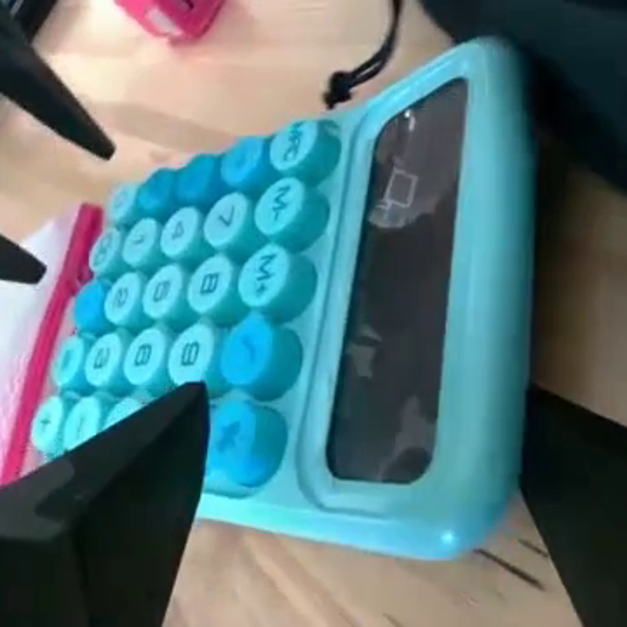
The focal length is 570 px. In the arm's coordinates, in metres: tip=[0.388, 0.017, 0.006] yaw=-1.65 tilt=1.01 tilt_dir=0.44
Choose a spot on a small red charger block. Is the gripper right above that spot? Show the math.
Small red charger block: at (169, 26)
Where the gripper would land: (362, 408)
Error right in the picture ≈ -0.108 m
Error up in the picture ≈ 0.211 m
Picture right, in the arm's axes = (cos(yaw), sin(yaw)) = (cos(-1.65), sin(-1.65)) = (-0.079, -0.997)
Picture up, in the arm's axes = (-sin(yaw), cos(yaw)) = (0.997, -0.079)
Move = error right × picture right + error up × picture up = -0.108 × (-0.079, -0.997) + 0.211 × (0.997, -0.079) = (0.219, 0.091) m
Goal = tip + move = (0.388, 0.017) + (0.219, 0.091) = (0.607, 0.108) m
Distance to move = √(0.219² + 0.091²) = 0.237 m
Lined up (within 0.02 m)? 0.237 ≥ 0.02, so no
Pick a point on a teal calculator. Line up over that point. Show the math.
Teal calculator: at (309, 284)
Where the gripper would land: (362, 408)
Error right in the picture ≈ -0.013 m
Error up in the picture ≈ 0.031 m
Picture right, in the arm's axes = (cos(yaw), sin(yaw)) = (cos(-1.65), sin(-1.65)) = (-0.079, -0.997)
Picture up, in the arm's axes = (-sin(yaw), cos(yaw)) = (0.997, -0.079)
Move = error right × picture right + error up × picture up = -0.013 × (-0.079, -0.997) + 0.031 × (0.997, -0.079) = (0.032, 0.011) m
Goal = tip + move = (0.388, 0.017) + (0.032, 0.011) = (0.420, 0.028) m
Distance to move = √(0.032² + 0.011²) = 0.034 m
Lined up before moving (within 0.02 m)? 0.034 ≥ 0.02, so no
